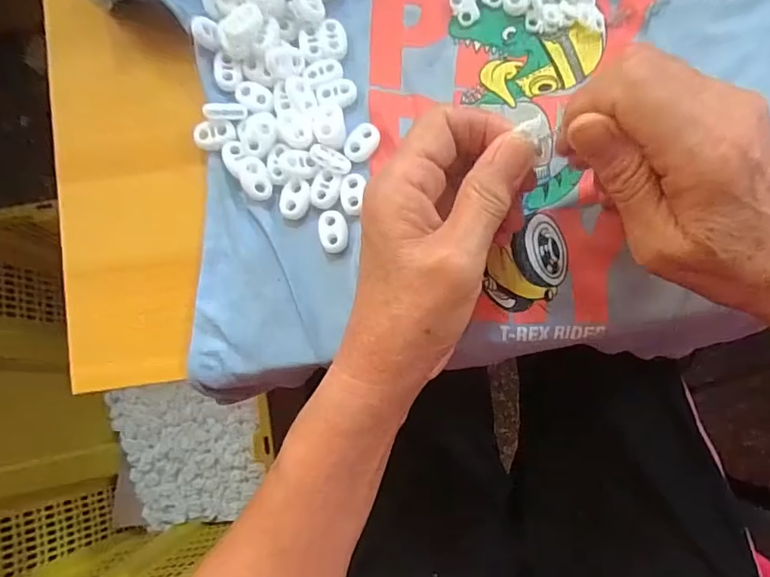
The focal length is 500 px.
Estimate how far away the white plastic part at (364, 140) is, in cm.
27.2
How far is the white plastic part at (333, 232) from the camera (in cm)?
27.1
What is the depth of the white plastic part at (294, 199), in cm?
27.2
